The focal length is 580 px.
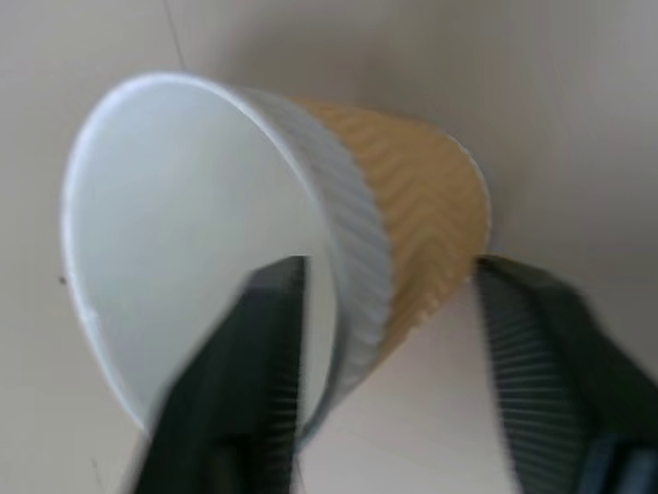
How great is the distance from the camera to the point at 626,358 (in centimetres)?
7.2

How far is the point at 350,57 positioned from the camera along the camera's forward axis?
17.4 cm

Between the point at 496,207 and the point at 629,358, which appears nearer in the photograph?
the point at 629,358

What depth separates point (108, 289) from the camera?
13.4cm

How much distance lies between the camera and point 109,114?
0.373ft

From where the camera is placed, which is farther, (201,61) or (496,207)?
(201,61)

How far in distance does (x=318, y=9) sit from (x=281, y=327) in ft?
0.439

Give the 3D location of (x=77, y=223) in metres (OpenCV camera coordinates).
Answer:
(-0.056, -0.005, 0.126)

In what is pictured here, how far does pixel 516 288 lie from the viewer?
8.7 cm

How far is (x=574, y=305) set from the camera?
0.261ft

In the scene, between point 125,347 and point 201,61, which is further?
point 201,61

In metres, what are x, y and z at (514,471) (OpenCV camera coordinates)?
(0.028, 0.034, 0.089)

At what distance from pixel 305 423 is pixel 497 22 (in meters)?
0.110

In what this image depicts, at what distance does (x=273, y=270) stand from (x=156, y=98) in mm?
49

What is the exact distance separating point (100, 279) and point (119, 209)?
0.68 inches

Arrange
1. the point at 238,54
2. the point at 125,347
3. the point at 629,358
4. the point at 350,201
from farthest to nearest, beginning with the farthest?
the point at 238,54, the point at 125,347, the point at 350,201, the point at 629,358

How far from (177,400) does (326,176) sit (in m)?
0.042

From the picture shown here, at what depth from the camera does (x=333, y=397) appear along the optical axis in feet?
0.327

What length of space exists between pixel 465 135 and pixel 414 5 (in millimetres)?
40

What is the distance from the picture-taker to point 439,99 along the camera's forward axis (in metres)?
0.159

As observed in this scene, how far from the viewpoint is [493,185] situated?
0.154m

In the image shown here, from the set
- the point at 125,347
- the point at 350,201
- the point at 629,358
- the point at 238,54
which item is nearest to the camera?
the point at 629,358

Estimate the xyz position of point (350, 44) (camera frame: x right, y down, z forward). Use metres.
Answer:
(0.007, -0.062, 0.173)
